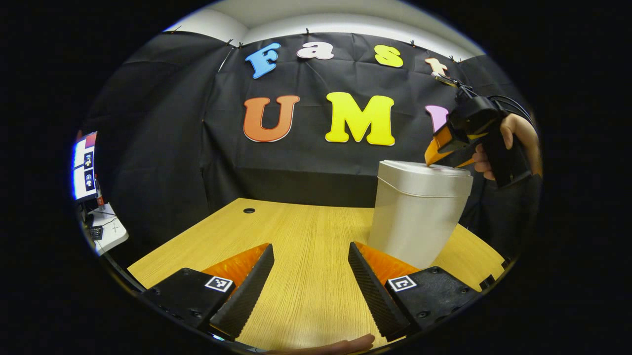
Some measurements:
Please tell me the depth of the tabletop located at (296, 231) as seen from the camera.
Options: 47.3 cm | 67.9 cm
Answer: 47.3 cm
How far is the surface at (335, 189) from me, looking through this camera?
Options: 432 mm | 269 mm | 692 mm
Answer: 692 mm
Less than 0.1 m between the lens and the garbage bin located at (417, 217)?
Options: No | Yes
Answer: No
